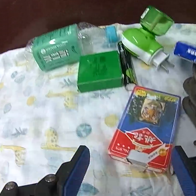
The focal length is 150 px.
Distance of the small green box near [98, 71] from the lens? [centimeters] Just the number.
19.6
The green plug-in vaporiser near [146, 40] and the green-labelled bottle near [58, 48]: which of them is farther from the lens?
green-labelled bottle
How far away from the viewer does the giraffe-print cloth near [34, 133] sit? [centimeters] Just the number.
18.4
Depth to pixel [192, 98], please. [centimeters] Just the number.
13.1
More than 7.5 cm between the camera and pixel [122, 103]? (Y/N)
Y.
